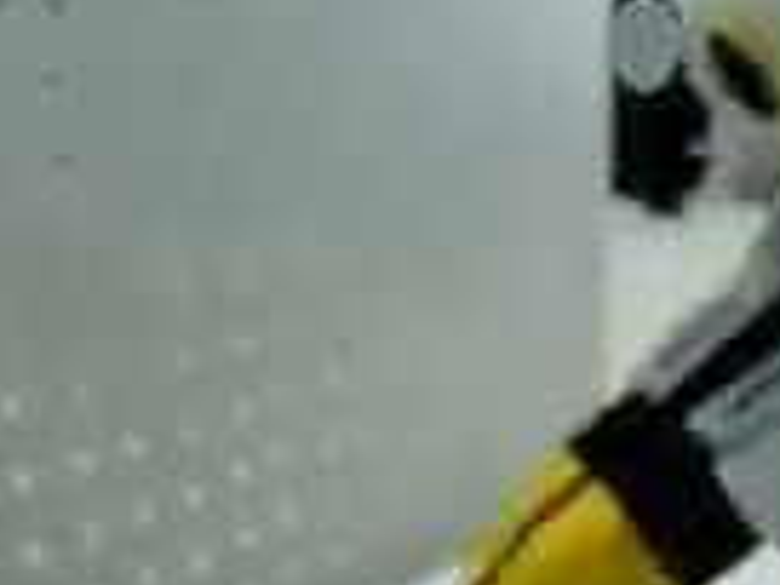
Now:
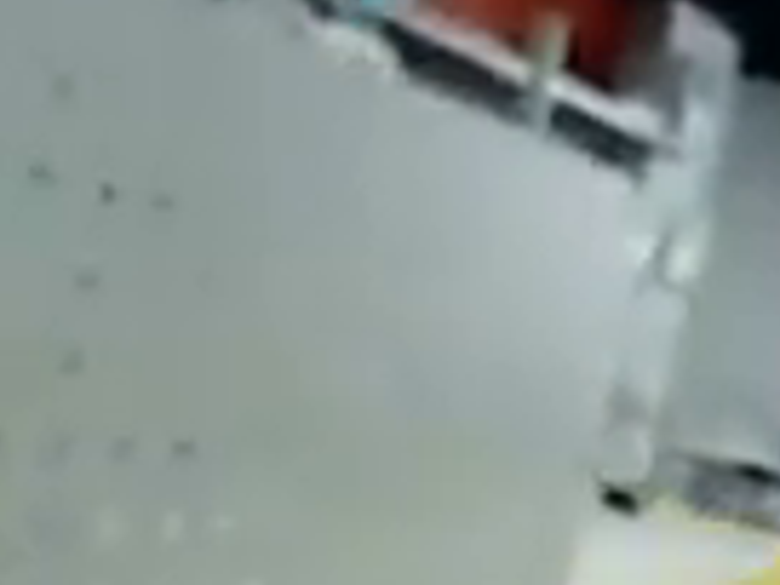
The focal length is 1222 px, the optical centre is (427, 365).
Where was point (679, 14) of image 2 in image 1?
out of view
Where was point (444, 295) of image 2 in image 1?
[415, 36]
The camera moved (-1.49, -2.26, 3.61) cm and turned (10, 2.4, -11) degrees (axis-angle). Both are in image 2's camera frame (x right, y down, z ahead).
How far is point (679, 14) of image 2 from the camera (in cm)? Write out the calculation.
Same point in image 1: out of view, so can't triangulate
Depth ~ 493.0 cm
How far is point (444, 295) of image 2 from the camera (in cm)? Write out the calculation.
Same point in image 1: (415, 36)
Lens distortion: too large to triangulate
Depth ~ 49.2 cm
